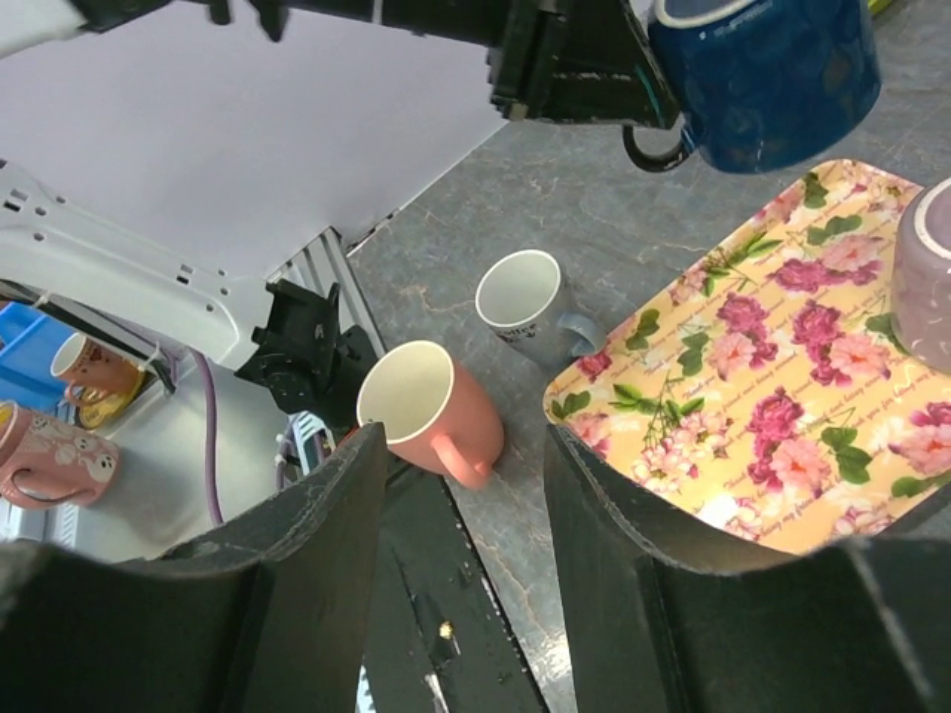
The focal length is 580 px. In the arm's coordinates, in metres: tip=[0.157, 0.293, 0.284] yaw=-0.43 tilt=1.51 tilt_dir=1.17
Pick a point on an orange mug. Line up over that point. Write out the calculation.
Orange mug: at (440, 419)
Going straight down, the gripper lands at: (687, 628)
Gap right in the picture ≈ -0.113 m
Gap up in the picture ≈ 0.123 m
Picture right, in the arm's axes = (cos(yaw), sin(yaw)) = (cos(-0.43), sin(-0.43)) = (0.909, -0.417)
Picture up, in the arm's axes = (-sin(yaw), cos(yaw)) = (0.417, 0.909)
Move = gap right × picture right + gap up × picture up = -0.113 × (0.909, -0.417) + 0.123 × (0.417, 0.909) = (-0.051, 0.159) m
New position = tip + move = (0.157, 0.293) + (-0.051, 0.159) = (0.106, 0.452) m
Distance to move = √((-0.051)² + 0.159²) = 0.167 m
Lined up before the move (within 0.02 m)? 0.167 ≥ 0.02, so no
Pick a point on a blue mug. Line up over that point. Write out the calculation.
Blue mug: at (774, 77)
Going straight down, the gripper lands at: (687, 628)
Gap right in the picture ≈ 0.120 m
Gap up in the picture ≈ 0.174 m
Picture right, in the arm's axes = (cos(yaw), sin(yaw)) = (cos(-0.43), sin(-0.43)) = (0.909, -0.417)
Picture up, in the arm's axes = (-sin(yaw), cos(yaw)) = (0.417, 0.909)
Move = gap right × picture right + gap up × picture up = 0.120 × (0.909, -0.417) + 0.174 × (0.417, 0.909) = (0.182, 0.108) m
New position = tip + move = (0.157, 0.293) + (0.182, 0.108) = (0.339, 0.401) m
Distance to move = √(0.182² + 0.108²) = 0.212 m
Lined up before the move (within 0.02 m)? 0.212 ≥ 0.02, so no
